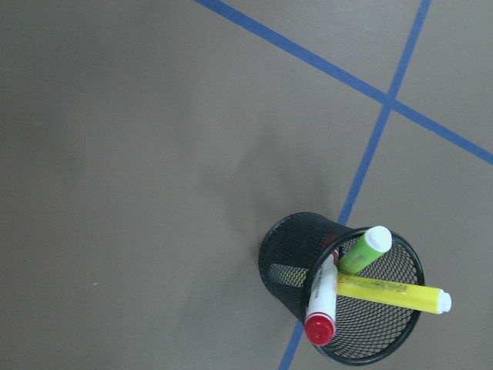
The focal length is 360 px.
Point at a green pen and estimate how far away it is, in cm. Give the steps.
Position in the image: (373, 243)
Opposite edges: (356, 243), (373, 260)
Size in the image = sqrt((373 - 356)**2 + (260 - 243)**2) = 24 px
Physical size ~ 1.6 cm
Distance from the camera = focal length * physical size / size in the image = 360 * 1.6 / 24 = 24.0 cm
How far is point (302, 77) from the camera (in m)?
0.308
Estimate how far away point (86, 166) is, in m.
0.266
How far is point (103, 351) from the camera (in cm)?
27.9
